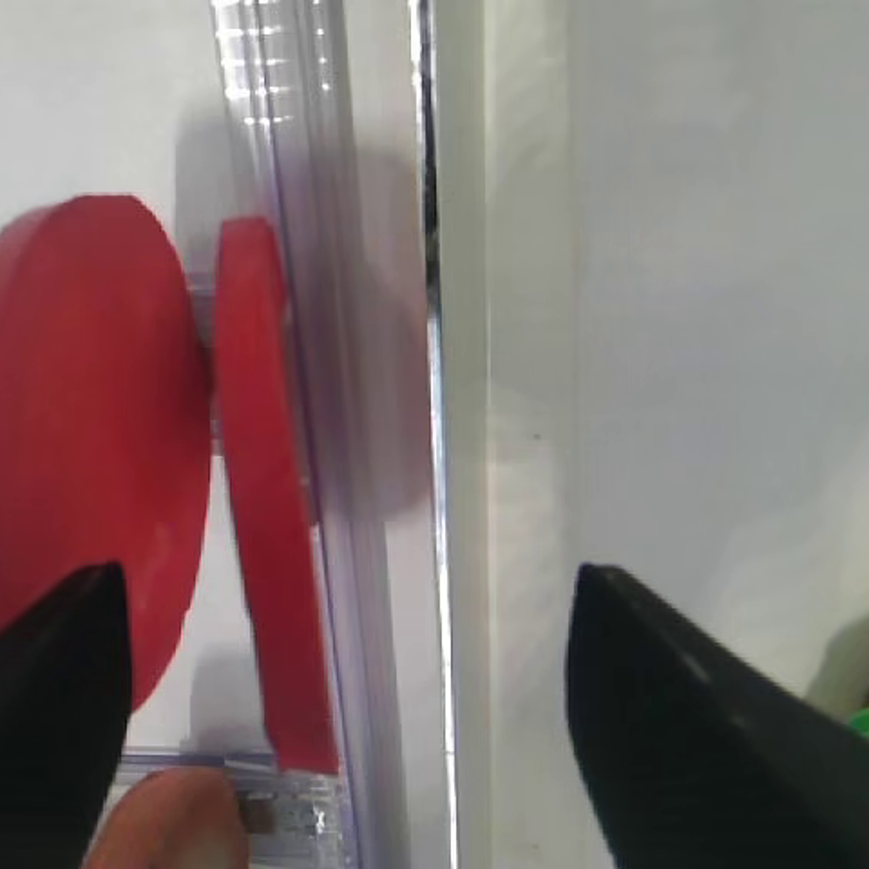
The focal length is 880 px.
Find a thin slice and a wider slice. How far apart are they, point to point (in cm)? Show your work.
Thin slice: pixel (267, 542), depth ≈ 10.5 cm
Wider slice: pixel (58, 453), depth ≈ 11.2 cm
Difference across the image ≈ 2.9 cm
Depth difference = 11.2 - 10.5 = 0.7 cm
Straight-line distance = √(difference across the image² + depth difference²) = √(2.9² + 0.7²) = 3.0 cm
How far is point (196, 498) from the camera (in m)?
0.166
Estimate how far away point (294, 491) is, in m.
0.102
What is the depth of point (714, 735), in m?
0.078
